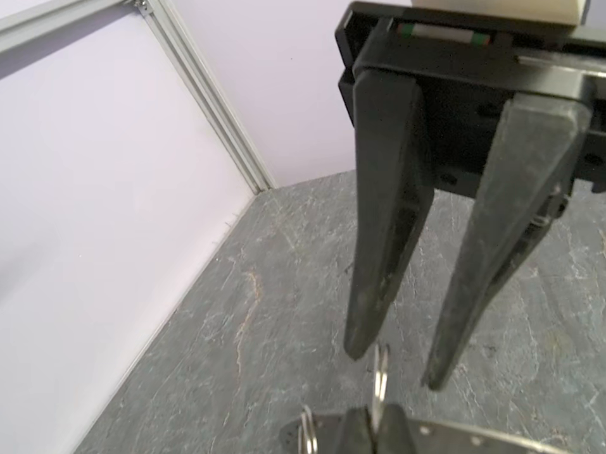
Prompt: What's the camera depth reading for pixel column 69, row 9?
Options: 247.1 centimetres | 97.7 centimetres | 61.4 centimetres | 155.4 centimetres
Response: 61.4 centimetres

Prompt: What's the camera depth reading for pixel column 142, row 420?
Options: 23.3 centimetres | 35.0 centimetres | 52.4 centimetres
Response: 52.4 centimetres

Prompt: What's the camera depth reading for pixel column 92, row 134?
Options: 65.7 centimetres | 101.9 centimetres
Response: 65.7 centimetres

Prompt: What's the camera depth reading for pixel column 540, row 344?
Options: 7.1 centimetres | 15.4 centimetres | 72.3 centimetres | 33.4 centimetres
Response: 33.4 centimetres

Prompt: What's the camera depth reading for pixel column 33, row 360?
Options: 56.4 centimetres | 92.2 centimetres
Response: 56.4 centimetres

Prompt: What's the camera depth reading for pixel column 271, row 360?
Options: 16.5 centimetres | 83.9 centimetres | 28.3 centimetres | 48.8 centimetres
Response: 48.8 centimetres

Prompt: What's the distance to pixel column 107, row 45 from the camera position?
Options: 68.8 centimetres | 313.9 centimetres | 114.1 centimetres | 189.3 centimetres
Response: 68.8 centimetres

